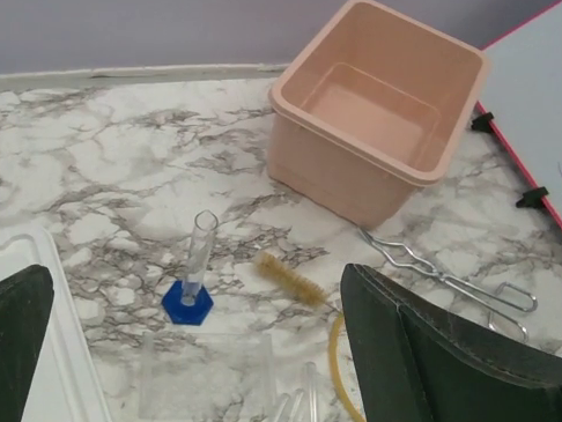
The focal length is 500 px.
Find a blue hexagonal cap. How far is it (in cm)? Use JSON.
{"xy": [186, 313], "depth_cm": 55.1}
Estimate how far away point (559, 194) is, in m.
0.69
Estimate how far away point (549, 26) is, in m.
0.78
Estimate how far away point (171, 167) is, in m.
0.67
